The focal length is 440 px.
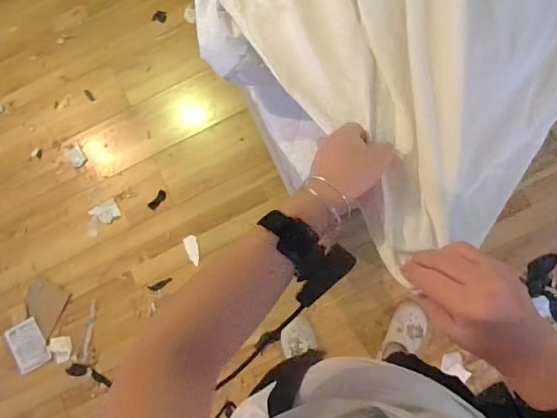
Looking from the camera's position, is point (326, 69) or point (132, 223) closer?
point (326, 69)

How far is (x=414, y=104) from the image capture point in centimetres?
52.9

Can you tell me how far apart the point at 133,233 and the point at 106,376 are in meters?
0.490

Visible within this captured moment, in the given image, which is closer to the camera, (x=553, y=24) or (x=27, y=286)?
(x=553, y=24)

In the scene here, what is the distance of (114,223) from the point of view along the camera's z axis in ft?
5.052

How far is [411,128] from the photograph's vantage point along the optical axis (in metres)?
0.515

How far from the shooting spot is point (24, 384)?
1414mm

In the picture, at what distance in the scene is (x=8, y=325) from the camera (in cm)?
146.1

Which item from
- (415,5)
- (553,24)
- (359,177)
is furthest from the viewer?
(553,24)

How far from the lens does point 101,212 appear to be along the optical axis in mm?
1556

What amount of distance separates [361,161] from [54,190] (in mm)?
1438

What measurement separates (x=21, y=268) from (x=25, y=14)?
3.378 ft

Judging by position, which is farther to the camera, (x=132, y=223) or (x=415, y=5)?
(x=132, y=223)

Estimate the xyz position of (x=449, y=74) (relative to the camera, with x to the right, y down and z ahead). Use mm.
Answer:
(203, -158, 528)

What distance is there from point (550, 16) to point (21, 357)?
1660mm

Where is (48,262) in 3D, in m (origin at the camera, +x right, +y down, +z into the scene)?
(-0.791, 0.187, 1.525)

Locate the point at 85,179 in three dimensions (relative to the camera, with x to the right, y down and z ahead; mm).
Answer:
(-693, -103, 1605)

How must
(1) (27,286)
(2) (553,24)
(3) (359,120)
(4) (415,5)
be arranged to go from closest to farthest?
(3) (359,120), (4) (415,5), (2) (553,24), (1) (27,286)

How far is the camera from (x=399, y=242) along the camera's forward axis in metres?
0.433

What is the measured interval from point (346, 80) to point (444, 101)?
131 mm

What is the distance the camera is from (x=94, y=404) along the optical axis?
1.471 metres

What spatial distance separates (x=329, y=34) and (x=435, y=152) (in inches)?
10.19

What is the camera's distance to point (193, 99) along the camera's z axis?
1.622m
